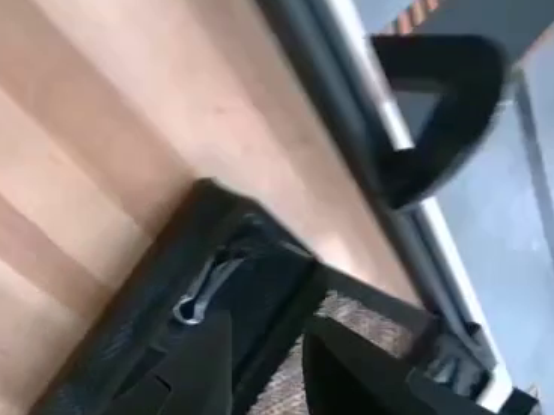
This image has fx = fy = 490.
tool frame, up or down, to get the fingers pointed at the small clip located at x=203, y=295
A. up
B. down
B.
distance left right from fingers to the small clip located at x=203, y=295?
2.0 cm left
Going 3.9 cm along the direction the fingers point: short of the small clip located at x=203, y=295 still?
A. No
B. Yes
B.
